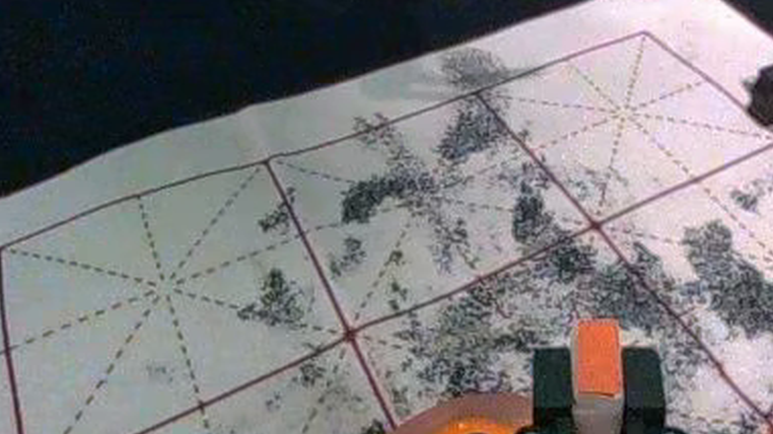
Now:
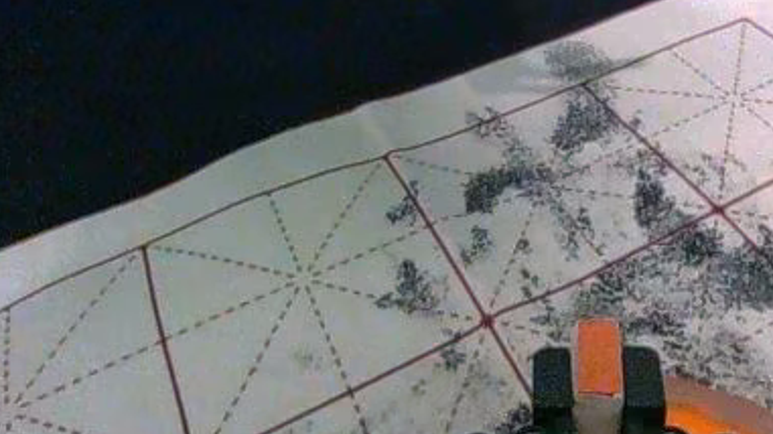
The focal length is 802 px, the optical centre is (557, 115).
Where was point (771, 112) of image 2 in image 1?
[659, 128]
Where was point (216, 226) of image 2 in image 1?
[79, 229]
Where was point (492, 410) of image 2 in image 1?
[345, 427]
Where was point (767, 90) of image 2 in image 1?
[658, 105]
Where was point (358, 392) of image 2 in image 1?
[209, 407]
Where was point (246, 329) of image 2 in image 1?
[98, 339]
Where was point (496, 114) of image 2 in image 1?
[384, 121]
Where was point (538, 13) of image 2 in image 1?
[440, 18]
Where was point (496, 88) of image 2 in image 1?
[387, 94]
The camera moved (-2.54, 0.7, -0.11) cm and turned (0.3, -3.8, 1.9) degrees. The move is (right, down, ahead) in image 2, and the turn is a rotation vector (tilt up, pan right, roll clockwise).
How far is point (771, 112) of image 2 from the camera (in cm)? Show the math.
Match in image 1: (659, 128)
Lens distortion: small
Without the rotation = (659, 128) rotated by (-0.3, 3.8, -1.9) degrees = (714, 128)
Disparity in x = 714 - 771 = -57 px
Pixels from centre = 714 - 557 = 157 px
Depth = (focal length × move right - pixels from centre × move ahead) / disparity = (802 × (-2.54) - 157 × (-0.11)) / (-57) = (-2037.08 - (-17.27)) / (-57) = -2019.81 / (-57) = 35.4 cm
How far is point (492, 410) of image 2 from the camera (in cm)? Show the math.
Match in image 1: (345, 427)
Lens distortion: small
Without the rotation = (345, 427) rotated by (-0.3, 3.8, -1.9) degrees = (411, 433)
Disparity in x = 411 - 492 = -81 px
Pixels from centre = 411 - 557 = -146 px
Depth = (focal length × move right - pixels from centre × move ahead) / disparity = (802 × (-2.54) - (-146) × (-0.11)) / (-81) = (-2037.08 - 16.06) / (-81) = -2053.14 / (-81) = 25.3 cm
